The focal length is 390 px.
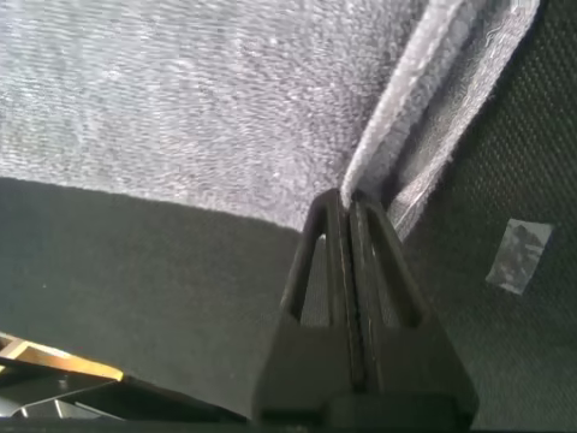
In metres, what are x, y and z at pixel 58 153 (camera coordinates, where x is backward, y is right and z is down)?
(-0.188, -0.107, -0.029)

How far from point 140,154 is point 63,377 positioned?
14.25 inches

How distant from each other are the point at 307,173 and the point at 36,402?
15.91 inches

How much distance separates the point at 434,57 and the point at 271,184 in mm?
74

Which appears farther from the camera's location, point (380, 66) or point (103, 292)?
point (103, 292)

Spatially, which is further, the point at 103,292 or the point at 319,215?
the point at 103,292

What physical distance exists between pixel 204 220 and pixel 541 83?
137 millimetres

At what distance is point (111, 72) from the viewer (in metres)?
0.153

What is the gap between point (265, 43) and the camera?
0.125 metres

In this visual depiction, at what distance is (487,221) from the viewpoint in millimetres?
130

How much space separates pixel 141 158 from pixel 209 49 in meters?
0.062

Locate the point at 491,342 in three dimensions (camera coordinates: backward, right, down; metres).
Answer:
(-0.155, 0.083, 0.052)

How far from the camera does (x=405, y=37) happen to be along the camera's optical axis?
0.107 m

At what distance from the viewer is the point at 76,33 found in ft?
0.489

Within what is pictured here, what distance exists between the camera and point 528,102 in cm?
10.7

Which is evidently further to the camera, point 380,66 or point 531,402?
point 531,402

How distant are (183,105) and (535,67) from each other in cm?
11.6

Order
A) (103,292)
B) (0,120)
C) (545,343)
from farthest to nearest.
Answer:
(103,292) > (0,120) > (545,343)

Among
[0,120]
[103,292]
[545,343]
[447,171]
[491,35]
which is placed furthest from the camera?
[103,292]

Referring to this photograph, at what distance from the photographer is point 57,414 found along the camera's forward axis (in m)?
0.401

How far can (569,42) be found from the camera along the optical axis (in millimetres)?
97

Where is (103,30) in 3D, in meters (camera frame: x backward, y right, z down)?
(-0.144, -0.066, -0.067)

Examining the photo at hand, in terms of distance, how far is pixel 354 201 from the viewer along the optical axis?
128mm
